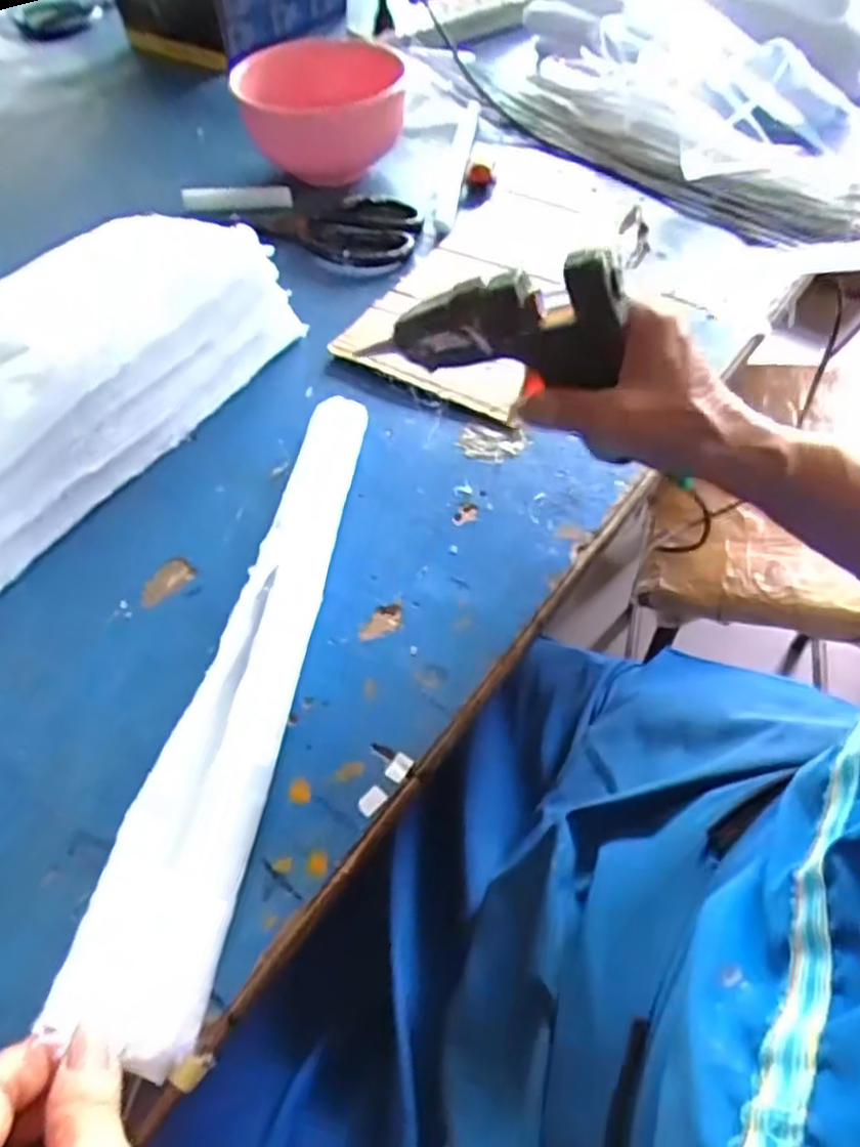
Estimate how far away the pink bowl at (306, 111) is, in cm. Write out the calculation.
Endpoints: (228, 85), (406, 86)
True span ~ 15.2 cm
Span in the image = sqrt((406 - 228)**2 + (86 - 85)**2) = 178 px
Focal length ~ 720 px
Depth = focal length * true span / span in the image = 720 * 15.2 / 178 = 61.5 cm
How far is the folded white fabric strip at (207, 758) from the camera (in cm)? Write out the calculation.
Endpoints: (366, 418), (99, 1034)
True span ~ 31.9 cm
Span in the image = sqrt((366 - 99)**2 + (1034 - 418)**2) = 671 px
Depth = focal length * true span / span in the image = 720 * 31.9 / 671 = 34.2 cm
